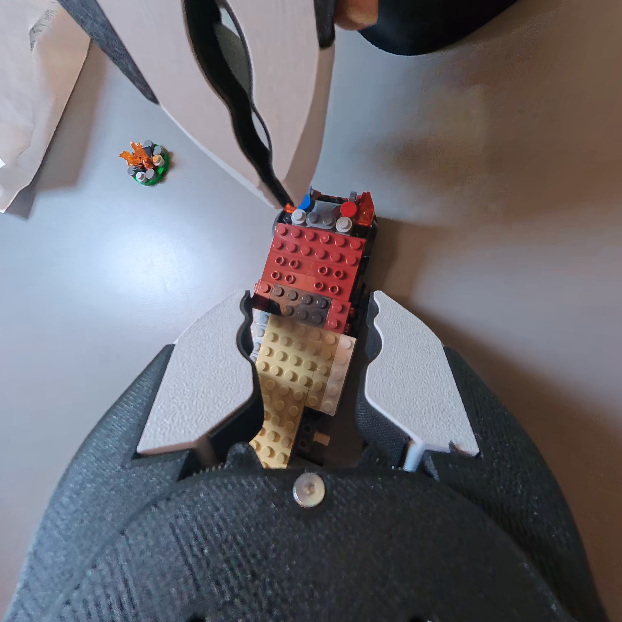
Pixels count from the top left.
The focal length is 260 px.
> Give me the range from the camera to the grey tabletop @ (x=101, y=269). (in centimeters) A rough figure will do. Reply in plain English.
The grey tabletop @ (x=101, y=269) lies at roughly 20 centimeters from the camera.
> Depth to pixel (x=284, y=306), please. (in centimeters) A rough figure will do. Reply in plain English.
From the viewpoint of this photo, pixel (x=284, y=306) is 13 centimeters away.
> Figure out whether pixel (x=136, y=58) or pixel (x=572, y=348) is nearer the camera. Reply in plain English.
Looking at pixel (x=572, y=348) and pixel (x=136, y=58), what sits nearer the lens is pixel (x=136, y=58).
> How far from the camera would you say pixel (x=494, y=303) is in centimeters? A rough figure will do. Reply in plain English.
Pixel (x=494, y=303) appears at a camera distance of 13 centimeters.
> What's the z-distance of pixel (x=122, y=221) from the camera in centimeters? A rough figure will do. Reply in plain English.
Seen from the camera, pixel (x=122, y=221) lies at a depth of 20 centimeters.
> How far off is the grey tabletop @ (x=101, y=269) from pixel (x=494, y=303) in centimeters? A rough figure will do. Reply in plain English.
distance from pixel (x=494, y=303) to the grey tabletop @ (x=101, y=269) is roughly 27 centimeters
